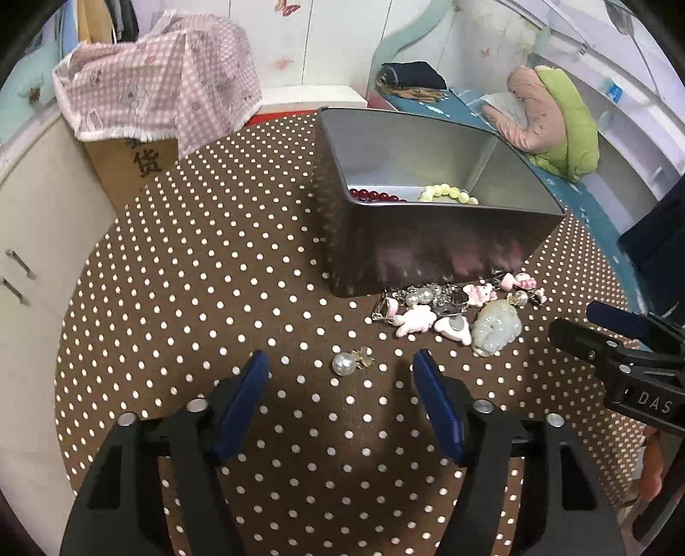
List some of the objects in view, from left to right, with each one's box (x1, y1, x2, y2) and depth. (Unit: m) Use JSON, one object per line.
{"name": "dark metal box", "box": [313, 108, 564, 297], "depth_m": 0.185}
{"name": "pearl earring", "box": [331, 346, 374, 376], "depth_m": 0.125}
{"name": "red bead bracelet", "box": [348, 188, 407, 202], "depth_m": 0.184}
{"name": "charm bracelet", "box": [371, 284, 468, 324], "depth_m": 0.153}
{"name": "folded dark clothing", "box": [376, 61, 447, 90], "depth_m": 0.994}

